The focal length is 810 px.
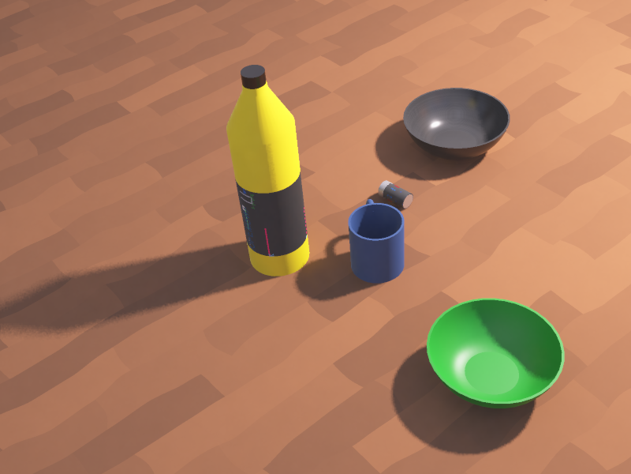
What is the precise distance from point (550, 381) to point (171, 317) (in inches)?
19.94

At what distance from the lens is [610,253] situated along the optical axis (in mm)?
1146

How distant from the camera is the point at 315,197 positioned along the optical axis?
4.215 feet

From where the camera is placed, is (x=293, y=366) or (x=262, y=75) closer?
(x=262, y=75)

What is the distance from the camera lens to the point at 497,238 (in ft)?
3.888

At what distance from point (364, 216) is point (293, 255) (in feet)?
0.380

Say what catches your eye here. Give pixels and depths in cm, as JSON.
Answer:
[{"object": "mug", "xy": [378, 252], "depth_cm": 109.6}, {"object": "battery", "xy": [395, 194], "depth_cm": 123.9}, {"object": "bowl", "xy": [456, 122], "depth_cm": 138.6}]

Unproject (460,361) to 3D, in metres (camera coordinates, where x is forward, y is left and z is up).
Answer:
(1.020, -0.182, -0.156)

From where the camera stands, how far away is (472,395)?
979 millimetres

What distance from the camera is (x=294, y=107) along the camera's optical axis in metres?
1.474

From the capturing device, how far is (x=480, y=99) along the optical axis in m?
1.369

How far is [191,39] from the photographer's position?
1.687 m

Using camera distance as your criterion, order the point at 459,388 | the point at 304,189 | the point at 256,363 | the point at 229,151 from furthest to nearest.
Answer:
the point at 229,151, the point at 304,189, the point at 256,363, the point at 459,388

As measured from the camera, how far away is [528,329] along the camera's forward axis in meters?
1.019

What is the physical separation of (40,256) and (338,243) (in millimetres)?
454

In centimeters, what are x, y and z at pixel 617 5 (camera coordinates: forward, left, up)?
(165.6, -61.7, 47.2)

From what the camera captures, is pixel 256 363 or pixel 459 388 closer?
pixel 459 388

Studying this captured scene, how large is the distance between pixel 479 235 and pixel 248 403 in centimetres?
42.9
